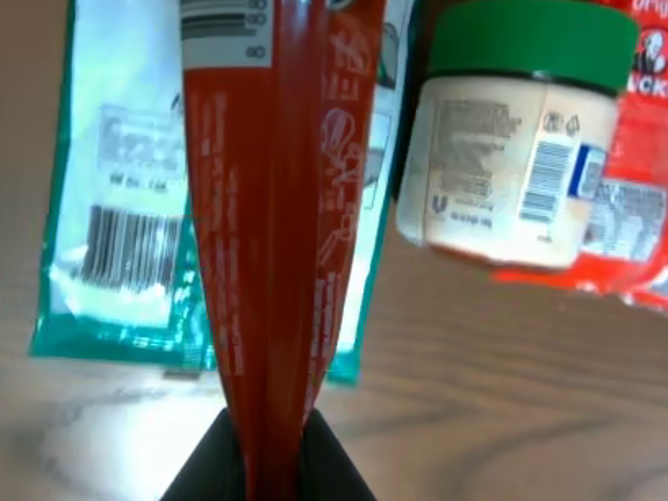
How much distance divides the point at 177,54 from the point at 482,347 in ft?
0.623

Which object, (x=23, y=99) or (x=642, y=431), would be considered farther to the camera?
(x=642, y=431)

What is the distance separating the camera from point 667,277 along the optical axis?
0.242m

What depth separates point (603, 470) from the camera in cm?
30.1

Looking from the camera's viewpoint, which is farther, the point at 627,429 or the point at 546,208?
the point at 627,429

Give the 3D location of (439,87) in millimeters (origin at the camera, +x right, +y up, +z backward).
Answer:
(35, 56, -188)

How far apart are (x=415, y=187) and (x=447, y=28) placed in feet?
0.180

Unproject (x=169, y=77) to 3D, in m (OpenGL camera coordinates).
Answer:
(-0.060, 0.063, -0.188)

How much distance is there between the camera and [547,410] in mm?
284

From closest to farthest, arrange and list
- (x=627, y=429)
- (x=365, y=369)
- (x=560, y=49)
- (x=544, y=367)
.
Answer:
1. (x=560, y=49)
2. (x=365, y=369)
3. (x=544, y=367)
4. (x=627, y=429)

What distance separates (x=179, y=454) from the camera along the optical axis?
240 millimetres

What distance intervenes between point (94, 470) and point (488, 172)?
0.687 feet

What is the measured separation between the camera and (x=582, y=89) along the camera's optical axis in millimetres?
174

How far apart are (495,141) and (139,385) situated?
174 millimetres

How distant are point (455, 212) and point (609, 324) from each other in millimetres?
144

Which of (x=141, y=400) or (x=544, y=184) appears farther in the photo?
(x=141, y=400)

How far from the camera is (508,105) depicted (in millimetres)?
173

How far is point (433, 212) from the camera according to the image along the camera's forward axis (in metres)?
0.188

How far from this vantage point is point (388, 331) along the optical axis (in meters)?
0.251

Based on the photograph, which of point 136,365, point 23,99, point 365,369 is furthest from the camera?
point 365,369

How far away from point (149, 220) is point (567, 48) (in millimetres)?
152

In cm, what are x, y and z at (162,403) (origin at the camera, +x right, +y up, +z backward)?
(-7.7, -6.9, -23.2)

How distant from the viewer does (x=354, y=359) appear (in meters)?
0.243
